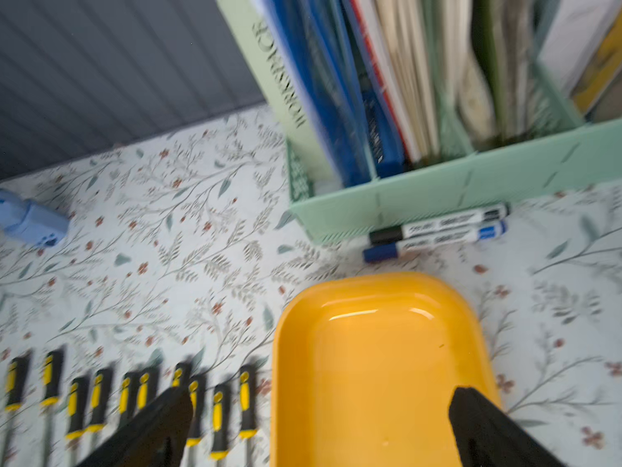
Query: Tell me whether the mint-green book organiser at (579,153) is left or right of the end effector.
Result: right
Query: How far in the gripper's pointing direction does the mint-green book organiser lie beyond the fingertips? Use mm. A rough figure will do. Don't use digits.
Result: one hundred eighty millimetres
